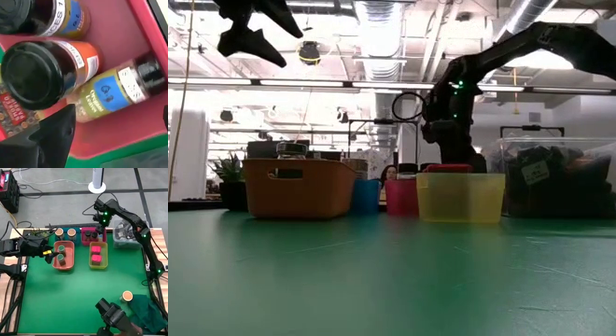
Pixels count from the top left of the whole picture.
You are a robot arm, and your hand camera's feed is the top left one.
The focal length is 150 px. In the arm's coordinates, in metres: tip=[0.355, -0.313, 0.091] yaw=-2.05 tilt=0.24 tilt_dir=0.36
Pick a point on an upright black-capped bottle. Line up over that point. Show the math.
Upright black-capped bottle: at (35, 75)
Where the gripper would land: (125, 95)
Error right in the image ≈ -0.049 m
Error up in the image ≈ 0.027 m
Image right, in the arm's axes = (cos(yaw), sin(yaw)) = (cos(-2.05), sin(-2.05)) = (-0.461, -0.887)
Image up, in the arm's axes = (-sin(yaw), cos(yaw)) = (0.887, -0.461)
Move = error right · image right + error up · image up = -0.049 · (-0.461, -0.887) + 0.027 · (0.887, -0.461) = (0.047, 0.031) m
New position = tip + move = (0.355, -0.313) + (0.047, 0.031) = (0.402, -0.282) m
Length of the move = √(0.047² + 0.031²) = 0.056 m
Lined up to begin with (within 0.02 m)? 0.056 ≥ 0.02, so no
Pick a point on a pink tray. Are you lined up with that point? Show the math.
Pink tray: at (142, 37)
Where the gripper would land: (125, 95)
Error right in the image ≈ 0.015 m
Error up in the image ≈ 0.058 m
Image right, in the arm's axes = (cos(yaw), sin(yaw)) = (cos(-2.05), sin(-2.05)) = (-0.461, -0.887)
Image up, in the arm's axes = (-sin(yaw), cos(yaw)) = (0.887, -0.461)
Move = error right · image right + error up · image up = 0.015 · (-0.461, -0.887) + 0.058 · (0.887, -0.461) = (0.045, -0.040) m
New position = tip + move = (0.355, -0.313) + (0.045, -0.040) = (0.400, -0.353) m
Length of the move = √(0.045² + (-0.040)²) = 0.060 m
Lined up (within 0.02 m)? 0.060 ≥ 0.02, so no
